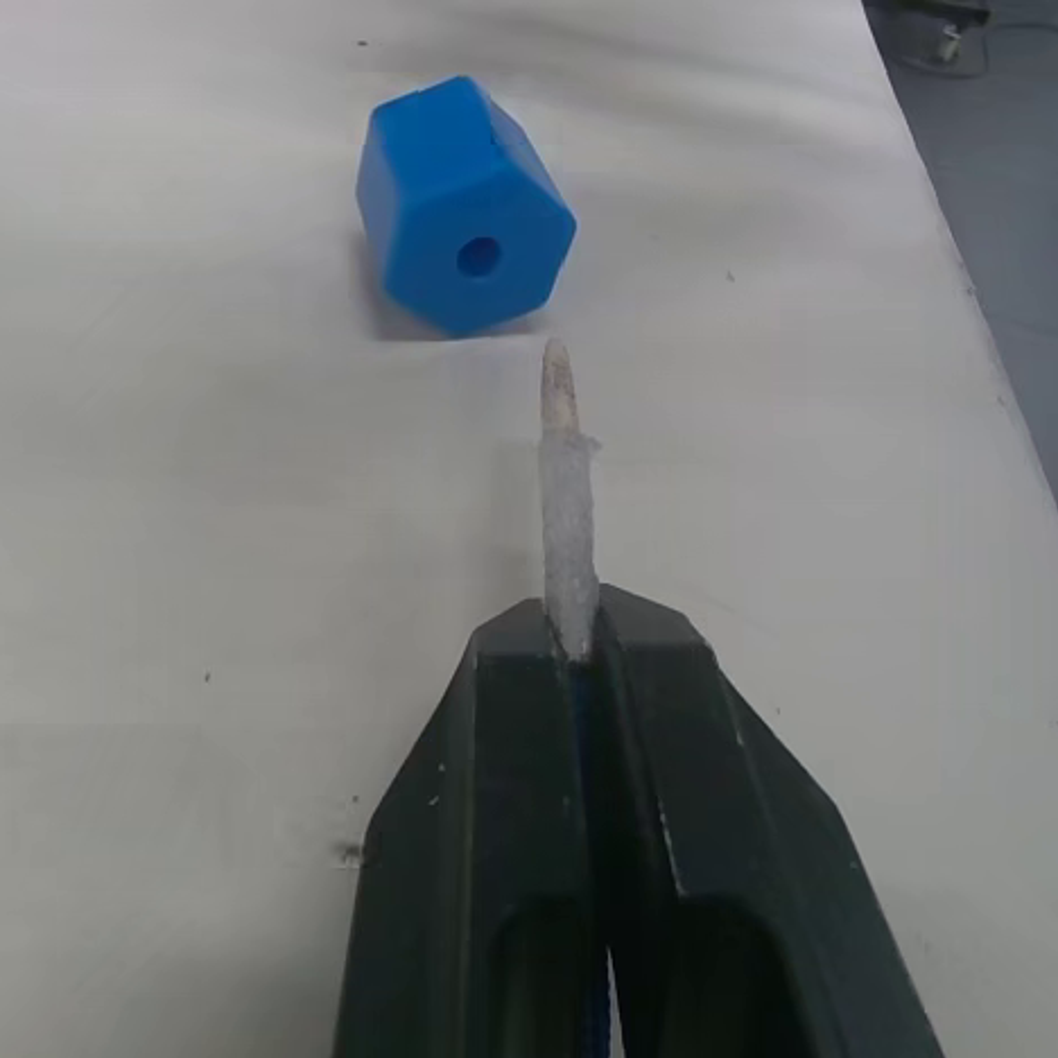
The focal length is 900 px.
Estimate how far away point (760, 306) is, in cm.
16.8
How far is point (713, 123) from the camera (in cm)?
21.3
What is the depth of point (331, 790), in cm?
10.0
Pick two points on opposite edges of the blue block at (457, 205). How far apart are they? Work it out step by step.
True size ≈ 4.0 cm
Edges: (414, 91), (503, 323)
Size in the image = √((503 − 414)² + (323 − 91)²) = 248 px
